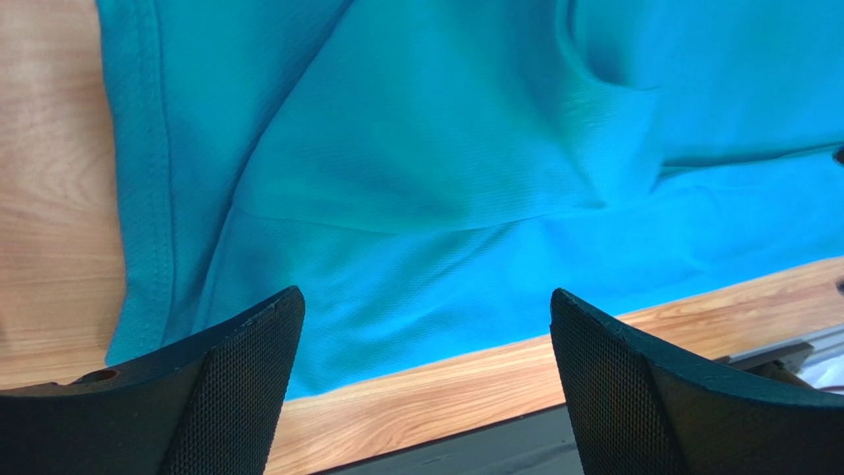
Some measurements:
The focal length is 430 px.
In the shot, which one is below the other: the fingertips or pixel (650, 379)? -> pixel (650, 379)
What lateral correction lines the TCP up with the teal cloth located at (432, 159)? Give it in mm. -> 2 to the right
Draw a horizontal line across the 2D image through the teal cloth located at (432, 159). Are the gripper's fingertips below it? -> yes
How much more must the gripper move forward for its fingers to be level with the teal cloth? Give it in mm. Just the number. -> 43
